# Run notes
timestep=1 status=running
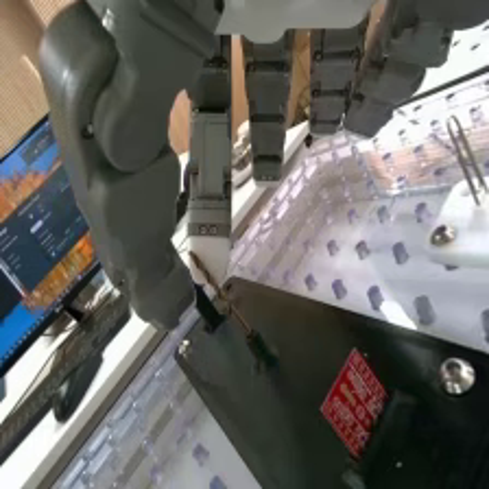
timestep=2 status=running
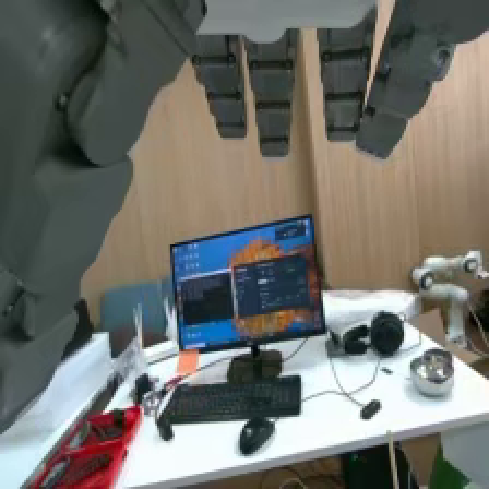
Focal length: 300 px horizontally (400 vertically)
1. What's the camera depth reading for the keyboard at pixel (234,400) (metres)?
approx. 0.943 m
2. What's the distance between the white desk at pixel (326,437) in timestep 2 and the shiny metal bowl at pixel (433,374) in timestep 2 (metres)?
approx. 0.330 m
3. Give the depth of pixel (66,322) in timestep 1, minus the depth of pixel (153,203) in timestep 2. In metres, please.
-1.675 m
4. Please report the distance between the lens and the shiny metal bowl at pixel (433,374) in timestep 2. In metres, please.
approx. 0.810 m
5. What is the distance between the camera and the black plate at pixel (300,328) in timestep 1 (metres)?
approx. 0.153 m
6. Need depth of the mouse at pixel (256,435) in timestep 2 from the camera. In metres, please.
approx. 0.762 m
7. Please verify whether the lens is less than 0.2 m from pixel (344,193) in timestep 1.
no
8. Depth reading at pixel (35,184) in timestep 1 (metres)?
approx. 0.795 m
